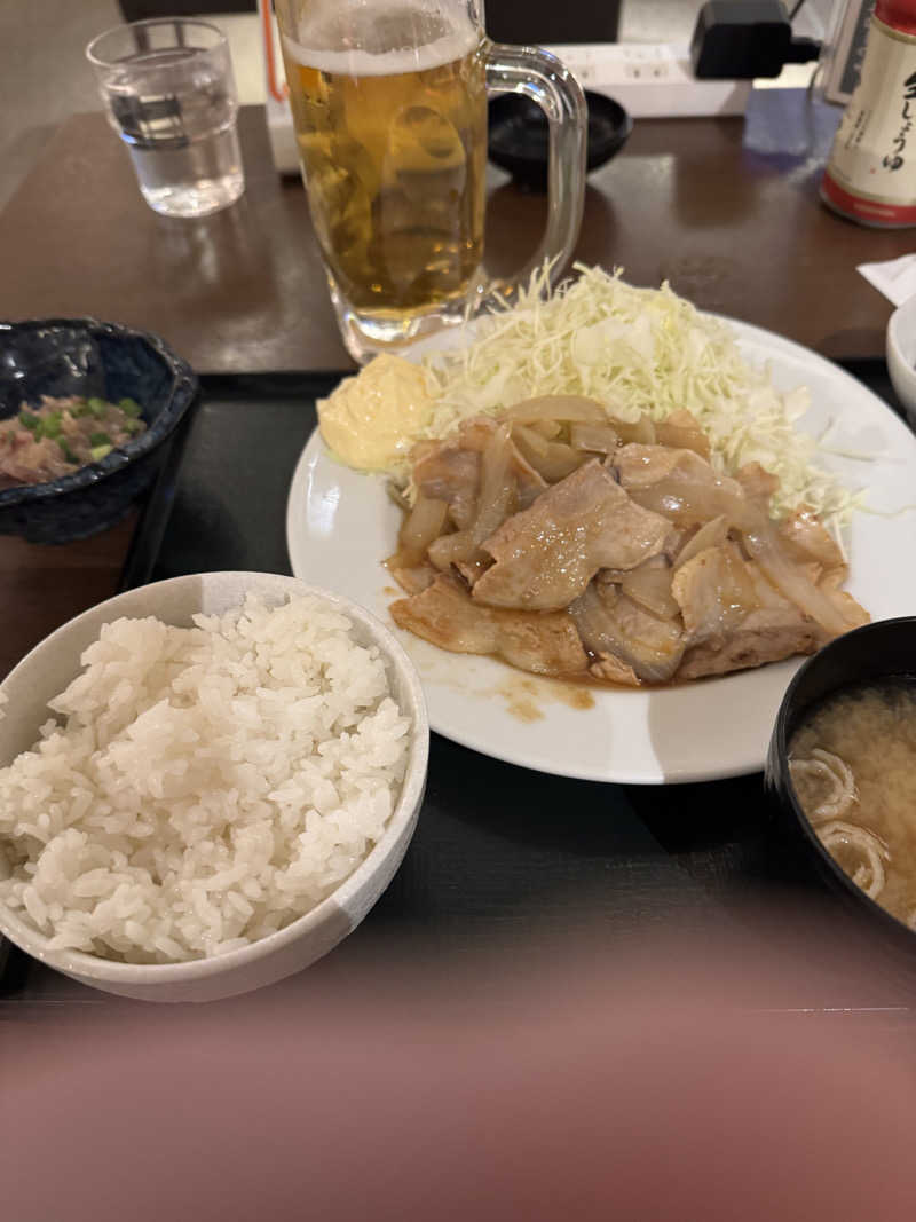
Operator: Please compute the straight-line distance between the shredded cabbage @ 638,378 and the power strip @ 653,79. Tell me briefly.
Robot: Estimated: 25.4 centimetres.
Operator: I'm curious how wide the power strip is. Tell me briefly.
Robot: Approximately 4.1 centimetres.
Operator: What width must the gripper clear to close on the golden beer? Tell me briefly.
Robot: I'd put it at 6.7 centimetres.
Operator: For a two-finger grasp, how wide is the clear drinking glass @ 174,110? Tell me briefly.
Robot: About 6.2 centimetres, judging by the image.
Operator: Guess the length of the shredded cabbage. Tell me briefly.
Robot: About 17.2 centimetres.
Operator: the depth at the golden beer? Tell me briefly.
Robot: The camera is 38.9 centimetres from the golden beer.
